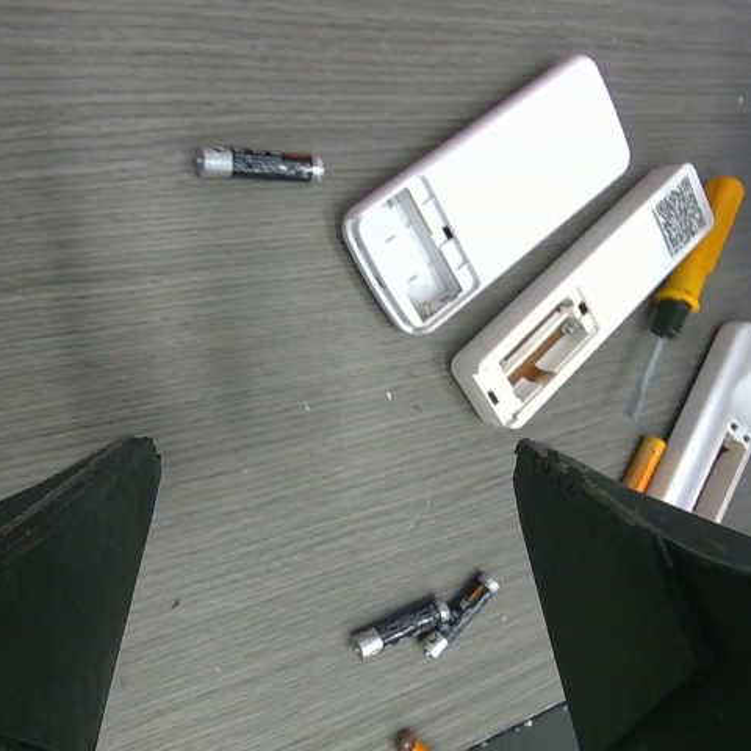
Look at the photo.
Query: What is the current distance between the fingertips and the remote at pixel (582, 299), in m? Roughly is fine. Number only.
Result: 0.15
